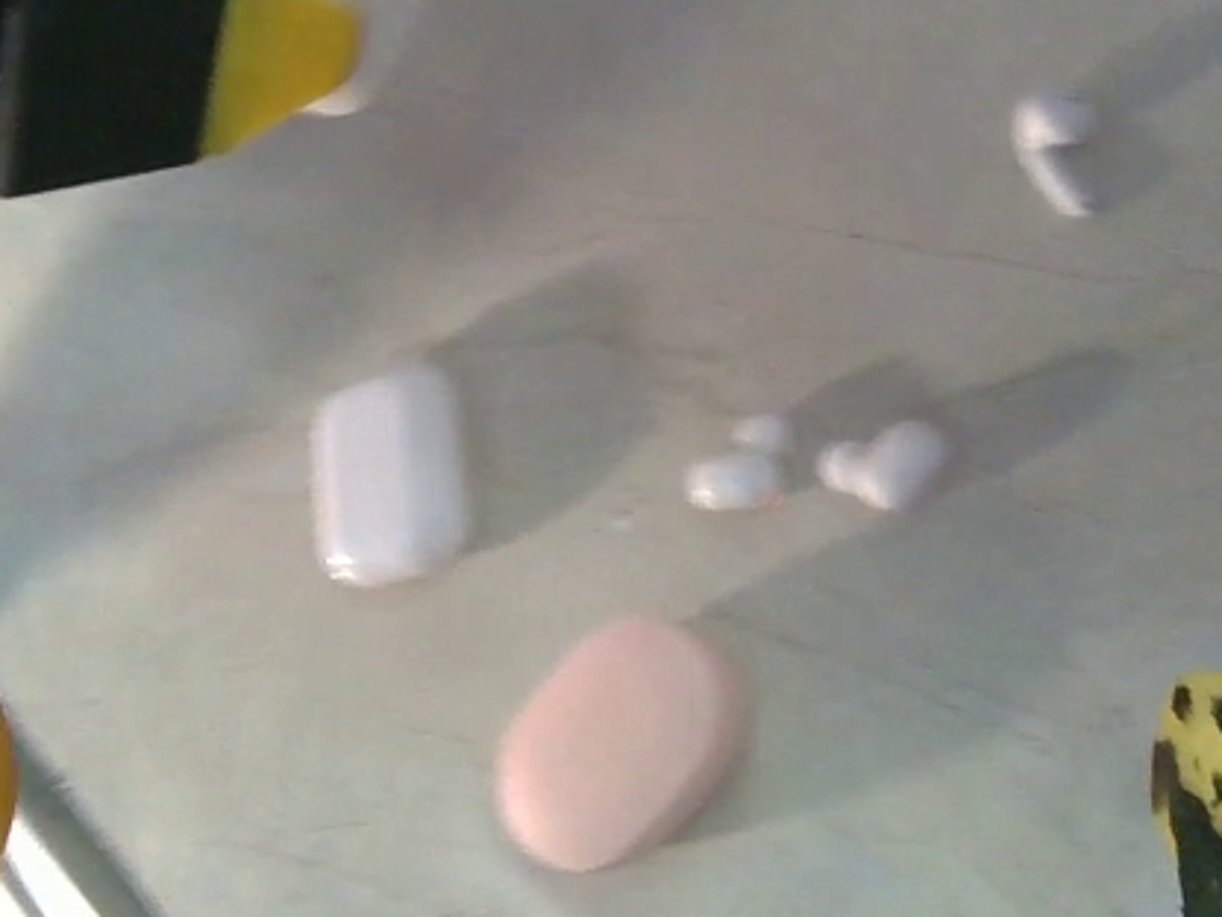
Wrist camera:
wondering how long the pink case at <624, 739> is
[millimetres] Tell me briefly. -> 61 mm.
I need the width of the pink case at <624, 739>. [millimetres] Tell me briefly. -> Something like 43 mm.
